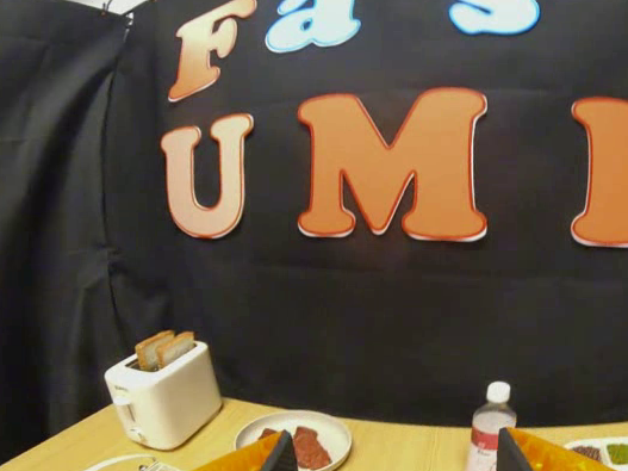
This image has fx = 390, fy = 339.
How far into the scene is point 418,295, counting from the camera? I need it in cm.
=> 66.4 cm.
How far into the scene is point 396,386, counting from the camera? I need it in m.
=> 0.689 m.
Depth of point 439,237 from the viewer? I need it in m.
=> 0.644 m.
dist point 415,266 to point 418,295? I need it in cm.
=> 5.9 cm.
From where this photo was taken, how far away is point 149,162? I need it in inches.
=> 37.9 in.
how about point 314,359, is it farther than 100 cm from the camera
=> No.
